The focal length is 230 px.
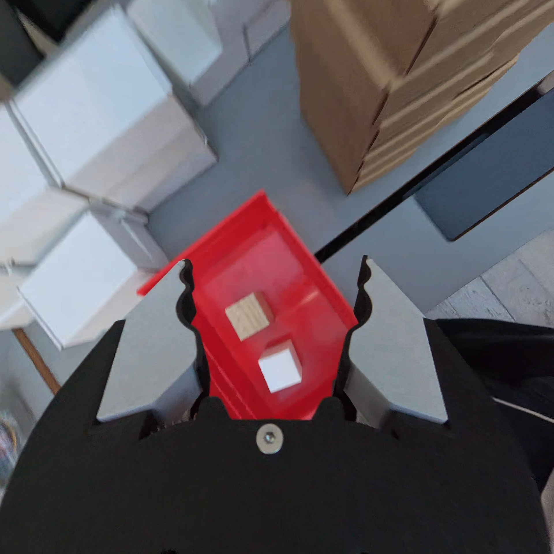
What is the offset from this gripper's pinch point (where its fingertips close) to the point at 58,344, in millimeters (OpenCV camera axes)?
(-296, 106, 162)

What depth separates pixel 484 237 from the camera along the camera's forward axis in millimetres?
351

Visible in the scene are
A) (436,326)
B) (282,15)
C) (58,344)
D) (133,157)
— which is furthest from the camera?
(282,15)

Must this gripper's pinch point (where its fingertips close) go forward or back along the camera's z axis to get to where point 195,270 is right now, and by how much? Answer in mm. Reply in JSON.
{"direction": "forward", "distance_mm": 210}

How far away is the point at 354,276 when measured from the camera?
375 mm

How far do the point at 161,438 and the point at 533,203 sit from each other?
518 mm

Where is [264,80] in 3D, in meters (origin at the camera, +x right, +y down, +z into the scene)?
(-0.020, -0.324, 0.382)

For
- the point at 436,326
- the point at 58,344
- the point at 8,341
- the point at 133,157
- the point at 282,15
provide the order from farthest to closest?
the point at 8,341 → the point at 282,15 → the point at 58,344 → the point at 133,157 → the point at 436,326

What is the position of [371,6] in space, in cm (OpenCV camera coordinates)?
(6.1, -17.5, 15.0)

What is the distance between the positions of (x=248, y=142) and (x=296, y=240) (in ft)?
0.718

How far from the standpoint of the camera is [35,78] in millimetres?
425

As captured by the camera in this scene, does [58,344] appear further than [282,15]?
No

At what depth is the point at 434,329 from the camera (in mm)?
81

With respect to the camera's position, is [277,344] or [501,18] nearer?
[501,18]

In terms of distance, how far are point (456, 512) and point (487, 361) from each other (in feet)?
1.384

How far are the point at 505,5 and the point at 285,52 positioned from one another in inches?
12.84

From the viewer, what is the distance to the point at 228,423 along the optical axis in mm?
53

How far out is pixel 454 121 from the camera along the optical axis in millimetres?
351

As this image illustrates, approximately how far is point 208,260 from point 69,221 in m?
0.187

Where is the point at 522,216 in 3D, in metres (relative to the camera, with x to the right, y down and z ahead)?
(0.363, -0.090, 0.345)

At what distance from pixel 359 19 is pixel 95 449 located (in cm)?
26.4

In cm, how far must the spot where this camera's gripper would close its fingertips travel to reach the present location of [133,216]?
33.3

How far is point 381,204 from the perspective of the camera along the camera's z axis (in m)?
0.384

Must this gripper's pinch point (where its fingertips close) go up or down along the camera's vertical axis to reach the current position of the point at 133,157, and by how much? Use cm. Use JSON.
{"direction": "up", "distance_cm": 12.8}

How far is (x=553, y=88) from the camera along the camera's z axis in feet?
1.098

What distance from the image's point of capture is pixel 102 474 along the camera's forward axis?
0.046 metres

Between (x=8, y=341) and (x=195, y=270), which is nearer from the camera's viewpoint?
(x=195, y=270)
